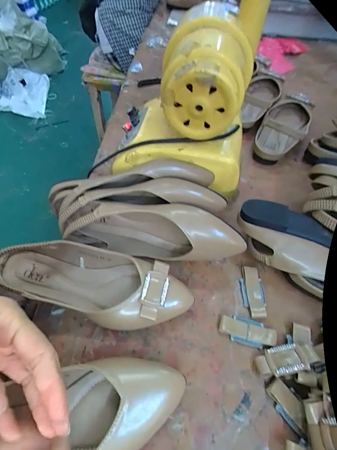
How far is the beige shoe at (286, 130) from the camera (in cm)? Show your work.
Opposite edges: (297, 98), (266, 164)
True span across the view: about 14.1 cm
Span in the image = sqrt((297 - 266)^2 + (164 - 98)^2) = 73 px
Focal length: about 250 px
Depth = focal length * true span / span in the image = 250 * 14.1 / 73 = 48.3 cm
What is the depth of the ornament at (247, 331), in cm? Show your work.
Opposite edges: (218, 324), (277, 340)
True span across the view: about 7.3 cm
Span in the image = sqrt((277 - 218)^2 + (340 - 324)^2) = 61 px
Depth = focal length * true span / span in the image = 250 * 7.3 / 61 = 29.9 cm
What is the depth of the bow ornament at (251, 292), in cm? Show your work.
Opposite edges: (246, 265), (256, 319)
True span across the view: about 7.1 cm
Span in the image = sqrt((256 - 246)^2 + (319 - 265)^2) = 55 px
Depth = focal length * true span / span in the image = 250 * 7.1 / 55 = 32.3 cm
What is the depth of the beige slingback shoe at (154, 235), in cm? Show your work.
Opposite edges: (62, 233), (242, 237)
True span across the view: about 23.7 cm
Span in the image = sqrt((242 - 62)^2 + (237 - 233)^2) = 180 px
Depth = focal length * true span / span in the image = 250 * 23.7 / 180 = 32.9 cm
